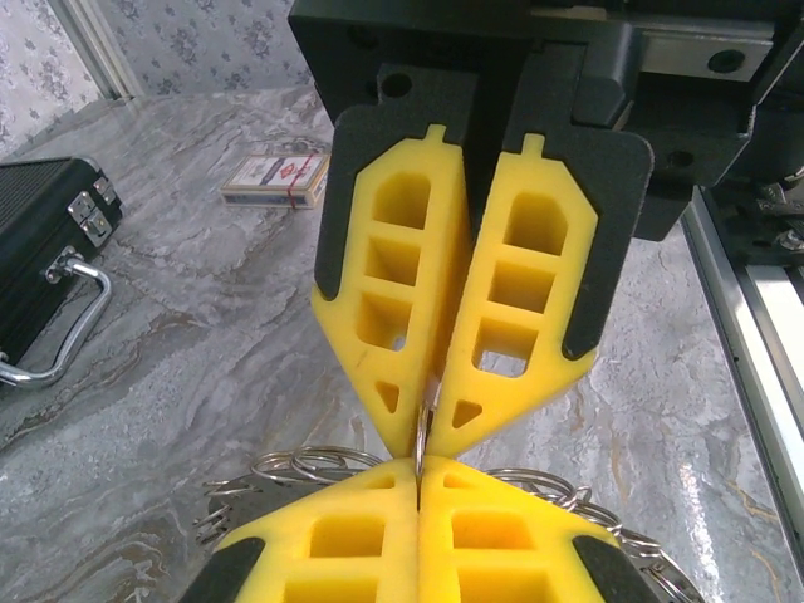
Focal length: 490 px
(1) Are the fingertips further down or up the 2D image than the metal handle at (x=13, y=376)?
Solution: The fingertips are further down in the 2D image.
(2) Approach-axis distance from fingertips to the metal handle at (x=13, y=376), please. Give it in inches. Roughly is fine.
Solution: About 7 in along the axis.
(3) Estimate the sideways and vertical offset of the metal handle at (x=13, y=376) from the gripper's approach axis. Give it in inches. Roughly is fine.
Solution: Move 10 in to the left and 4 in down.
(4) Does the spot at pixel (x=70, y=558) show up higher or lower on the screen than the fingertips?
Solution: In the frame, the spot at pixel (x=70, y=558) appears lower than the fingertips.
